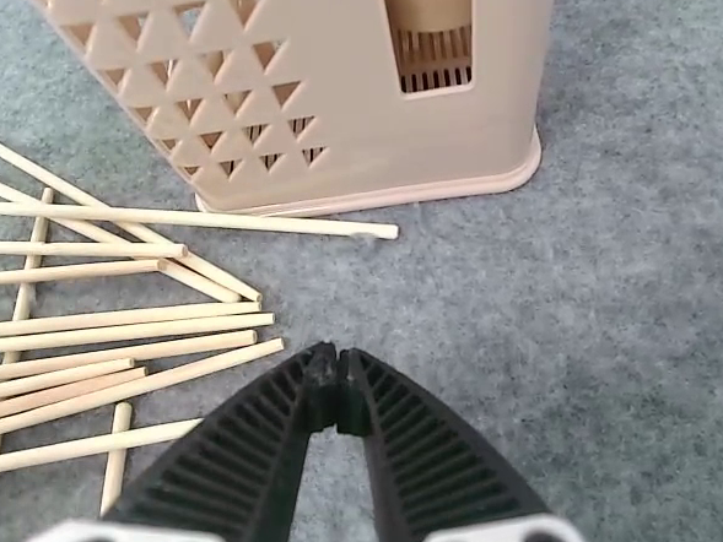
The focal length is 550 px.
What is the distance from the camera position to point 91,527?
0.243 feet

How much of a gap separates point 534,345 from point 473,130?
7.7 cm

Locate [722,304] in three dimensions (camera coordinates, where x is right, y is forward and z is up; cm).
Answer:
(12.0, 18.0, -1.1)

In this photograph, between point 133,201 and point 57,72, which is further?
point 57,72

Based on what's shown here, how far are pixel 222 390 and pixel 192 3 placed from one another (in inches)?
4.96

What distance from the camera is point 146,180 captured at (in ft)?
0.845

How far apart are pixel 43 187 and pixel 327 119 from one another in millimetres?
163

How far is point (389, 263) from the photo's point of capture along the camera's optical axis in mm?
212

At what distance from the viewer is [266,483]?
8.8 cm

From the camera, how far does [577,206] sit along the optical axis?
20.7 centimetres

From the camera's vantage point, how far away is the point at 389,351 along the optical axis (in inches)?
7.71

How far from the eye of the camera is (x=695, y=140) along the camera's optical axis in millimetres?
211

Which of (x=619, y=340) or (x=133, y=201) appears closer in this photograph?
(x=619, y=340)

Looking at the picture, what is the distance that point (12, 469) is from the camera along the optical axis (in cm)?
20.2

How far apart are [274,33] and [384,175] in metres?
0.073

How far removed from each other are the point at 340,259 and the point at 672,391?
123mm

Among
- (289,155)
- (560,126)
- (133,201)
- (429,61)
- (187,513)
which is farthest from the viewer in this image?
(133,201)

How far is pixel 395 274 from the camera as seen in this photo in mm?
210

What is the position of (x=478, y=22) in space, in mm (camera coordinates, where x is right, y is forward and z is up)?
(32, 153, 69)

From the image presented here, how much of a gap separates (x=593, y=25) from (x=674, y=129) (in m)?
0.068

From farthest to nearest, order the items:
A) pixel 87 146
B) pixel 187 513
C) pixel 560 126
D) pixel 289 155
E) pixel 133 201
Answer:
pixel 87 146 → pixel 133 201 → pixel 560 126 → pixel 289 155 → pixel 187 513

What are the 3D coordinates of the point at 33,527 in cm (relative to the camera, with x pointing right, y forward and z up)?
(-11.2, 19.3, -8.8)

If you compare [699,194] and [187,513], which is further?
[699,194]
